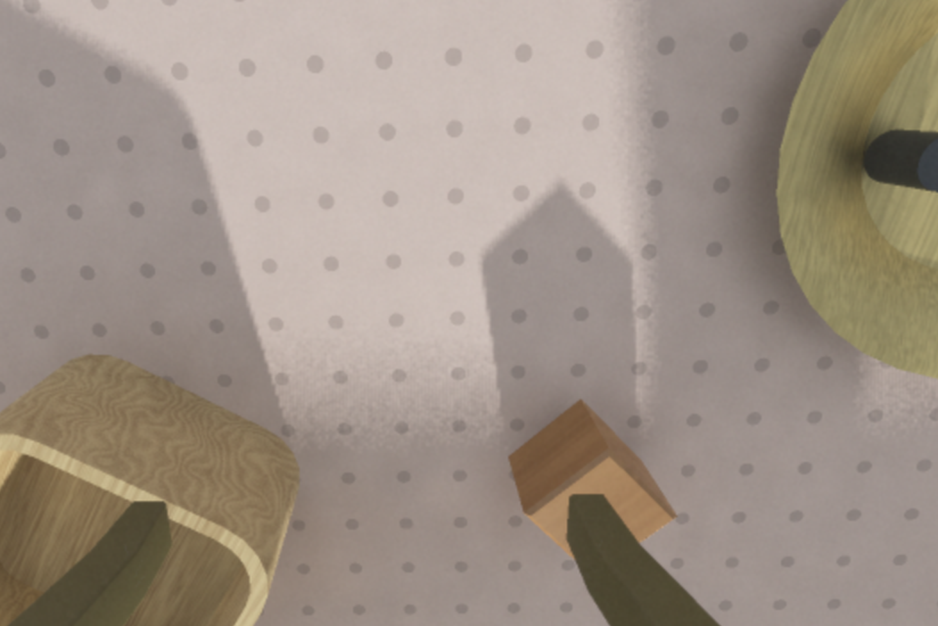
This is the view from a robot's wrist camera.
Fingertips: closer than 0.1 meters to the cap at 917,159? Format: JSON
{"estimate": false}
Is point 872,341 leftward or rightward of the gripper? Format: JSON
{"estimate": "right"}
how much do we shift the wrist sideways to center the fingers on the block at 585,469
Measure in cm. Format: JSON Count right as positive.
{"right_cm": 6.5}
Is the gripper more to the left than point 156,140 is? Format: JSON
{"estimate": false}
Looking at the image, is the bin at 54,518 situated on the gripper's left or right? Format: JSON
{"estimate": "left"}
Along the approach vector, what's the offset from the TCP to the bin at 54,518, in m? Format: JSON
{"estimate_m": 0.064}
